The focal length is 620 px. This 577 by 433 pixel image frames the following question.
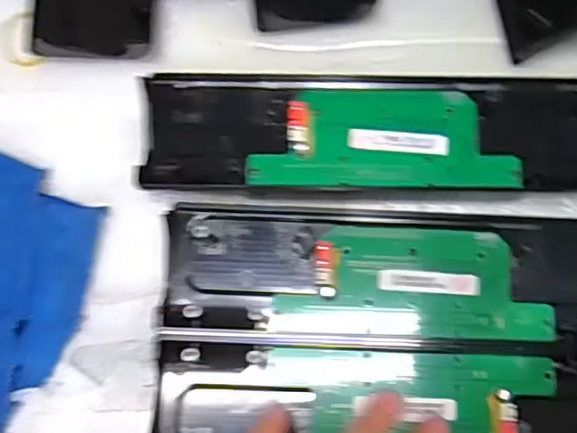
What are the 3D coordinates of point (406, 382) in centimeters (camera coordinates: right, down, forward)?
(5.8, 8.2, 29.2)

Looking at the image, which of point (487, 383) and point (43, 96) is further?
point (43, 96)

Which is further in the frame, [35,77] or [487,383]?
[35,77]

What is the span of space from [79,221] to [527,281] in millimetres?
232

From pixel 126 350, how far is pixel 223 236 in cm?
7.4

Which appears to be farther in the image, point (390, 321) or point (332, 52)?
point (332, 52)

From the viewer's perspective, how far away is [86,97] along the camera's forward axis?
0.345 metres

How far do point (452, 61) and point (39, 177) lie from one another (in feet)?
0.746

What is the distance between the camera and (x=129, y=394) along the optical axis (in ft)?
0.994

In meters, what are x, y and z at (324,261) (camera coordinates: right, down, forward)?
(0.018, 0.022, 0.302)

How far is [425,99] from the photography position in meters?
0.331

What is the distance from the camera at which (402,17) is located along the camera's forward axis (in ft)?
1.165

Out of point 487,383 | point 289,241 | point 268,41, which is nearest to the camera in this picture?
point 487,383

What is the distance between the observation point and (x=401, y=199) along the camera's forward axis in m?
0.329

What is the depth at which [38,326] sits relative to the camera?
312mm

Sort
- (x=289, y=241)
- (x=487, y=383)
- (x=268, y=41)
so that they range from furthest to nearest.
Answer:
(x=268, y=41)
(x=289, y=241)
(x=487, y=383)

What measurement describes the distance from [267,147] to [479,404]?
169 mm

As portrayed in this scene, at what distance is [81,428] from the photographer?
29.9cm

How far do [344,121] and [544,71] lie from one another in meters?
0.114

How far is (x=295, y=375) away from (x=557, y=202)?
16.6 centimetres

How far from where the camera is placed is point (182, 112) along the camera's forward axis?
0.339 m

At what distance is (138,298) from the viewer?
0.314 m

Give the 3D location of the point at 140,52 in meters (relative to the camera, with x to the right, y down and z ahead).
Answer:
(-0.076, -0.085, 0.345)
